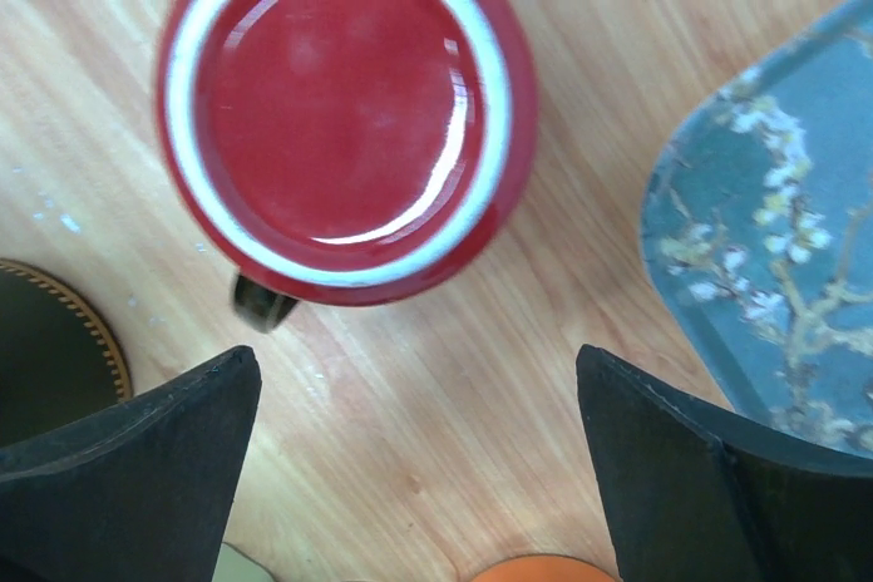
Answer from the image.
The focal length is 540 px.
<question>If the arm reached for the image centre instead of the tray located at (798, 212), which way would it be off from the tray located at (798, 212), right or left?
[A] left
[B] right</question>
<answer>[A] left</answer>
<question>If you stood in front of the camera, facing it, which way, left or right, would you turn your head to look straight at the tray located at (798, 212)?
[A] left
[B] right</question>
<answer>[A] left</answer>
